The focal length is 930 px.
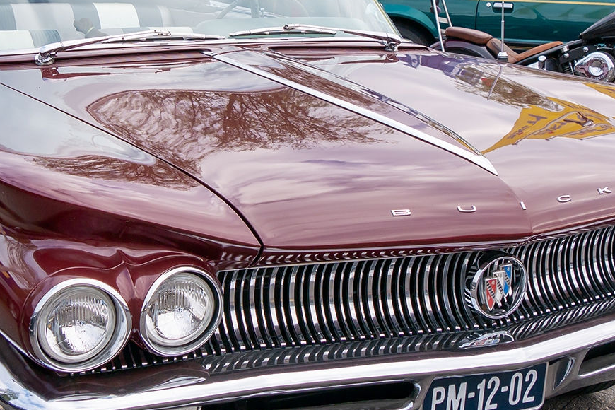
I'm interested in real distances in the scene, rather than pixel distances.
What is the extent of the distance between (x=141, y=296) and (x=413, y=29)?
5.90 metres

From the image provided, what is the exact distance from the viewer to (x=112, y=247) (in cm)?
204

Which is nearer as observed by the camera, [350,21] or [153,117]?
[153,117]

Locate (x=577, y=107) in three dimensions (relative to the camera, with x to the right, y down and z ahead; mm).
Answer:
(868, -314, 3014)

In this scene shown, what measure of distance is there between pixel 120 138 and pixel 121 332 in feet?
2.07

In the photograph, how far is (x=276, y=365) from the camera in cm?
208

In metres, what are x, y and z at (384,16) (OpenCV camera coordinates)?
(0.32, -0.79, 3.91)

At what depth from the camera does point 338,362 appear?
83.3 inches

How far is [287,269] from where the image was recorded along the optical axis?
221 centimetres

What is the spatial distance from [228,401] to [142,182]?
0.53 m

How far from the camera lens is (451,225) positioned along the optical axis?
7.27 feet

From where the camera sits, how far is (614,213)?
8.01 feet

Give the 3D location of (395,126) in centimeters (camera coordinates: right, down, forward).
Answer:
(25, -22, 261)

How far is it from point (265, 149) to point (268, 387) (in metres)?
0.64

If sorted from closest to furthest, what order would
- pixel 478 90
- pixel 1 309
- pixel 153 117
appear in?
1. pixel 1 309
2. pixel 153 117
3. pixel 478 90

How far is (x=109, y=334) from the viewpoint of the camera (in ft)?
6.50

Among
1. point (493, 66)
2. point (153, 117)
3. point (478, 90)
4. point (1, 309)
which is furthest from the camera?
point (493, 66)

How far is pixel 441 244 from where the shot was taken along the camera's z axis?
7.24 ft

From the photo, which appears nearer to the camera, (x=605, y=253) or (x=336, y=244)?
(x=336, y=244)

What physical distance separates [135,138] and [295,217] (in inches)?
21.5

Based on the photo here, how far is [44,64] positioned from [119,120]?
698 millimetres

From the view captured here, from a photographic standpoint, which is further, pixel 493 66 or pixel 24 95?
pixel 493 66

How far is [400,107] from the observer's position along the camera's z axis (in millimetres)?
2791
